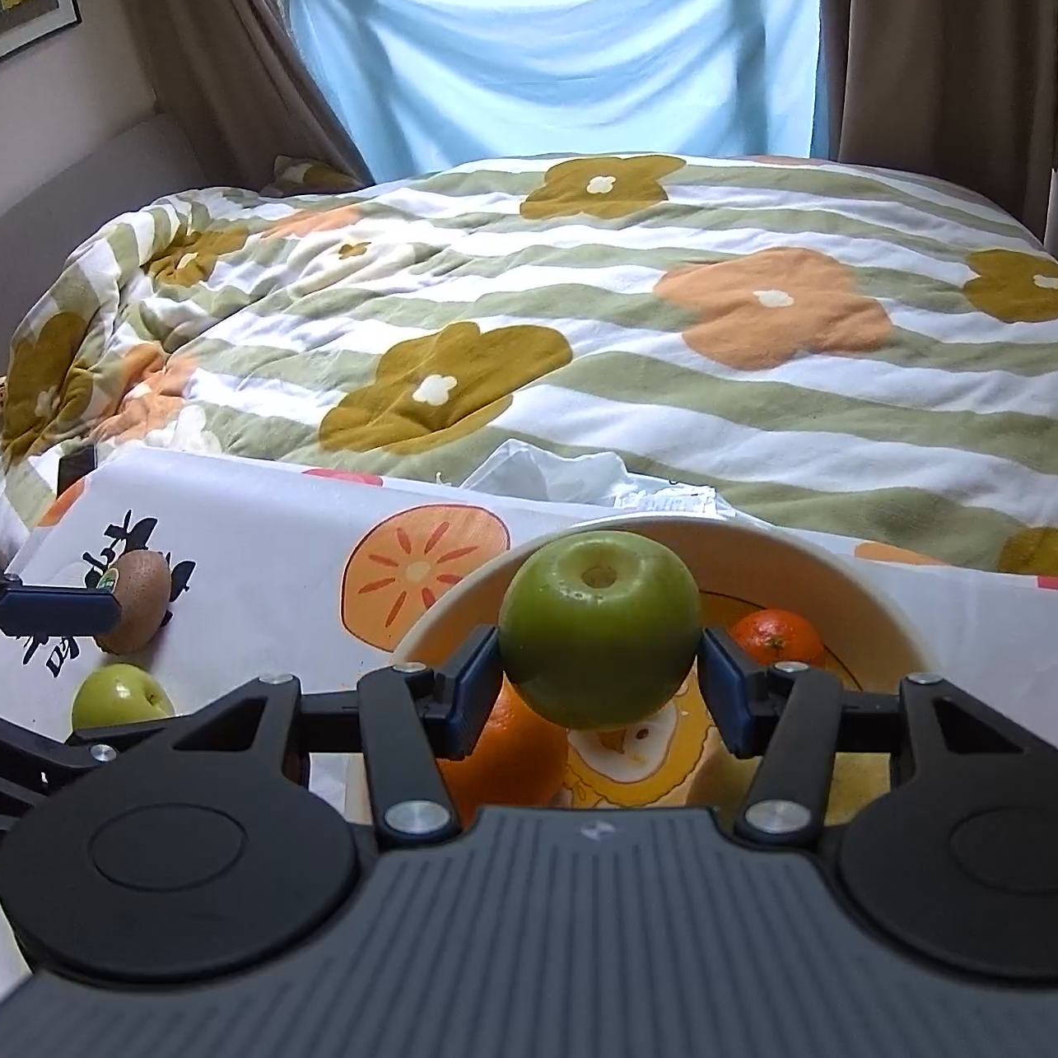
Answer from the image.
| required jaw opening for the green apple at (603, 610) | 43 millimeters |
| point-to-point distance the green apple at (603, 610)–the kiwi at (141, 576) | 273 millimeters |
